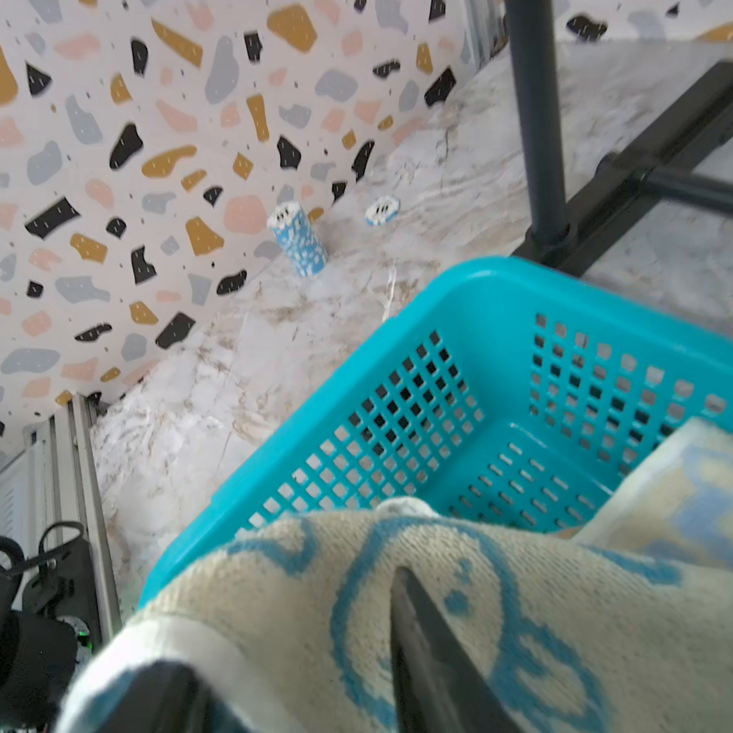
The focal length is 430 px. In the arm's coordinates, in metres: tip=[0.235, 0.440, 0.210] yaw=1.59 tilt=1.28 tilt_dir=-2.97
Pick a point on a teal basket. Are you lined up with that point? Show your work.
Teal basket: at (508, 397)
Spot straight below the gripper: (476, 710)
Offset right in the picture ≈ 0.062 m
Offset up in the picture ≈ 0.139 m
Picture right, in the arm's axes = (cos(yaw), sin(yaw)) = (cos(1.59), sin(1.59)) = (-0.019, 1.000)
Picture up, in the arm's axes = (-sin(yaw), cos(yaw)) = (-1.000, -0.019)
Move = offset right · picture right + offset up · picture up = 0.062 · (-0.019, 1.000) + 0.139 · (-1.000, -0.019) = (-0.140, 0.059) m
New position = tip + move = (0.235, 0.440) + (-0.140, 0.059) = (0.095, 0.499) m
Distance to move = √((-0.140)² + 0.059²) = 0.152 m
Lined up (within 0.02 m)? 0.152 ≥ 0.02, so no
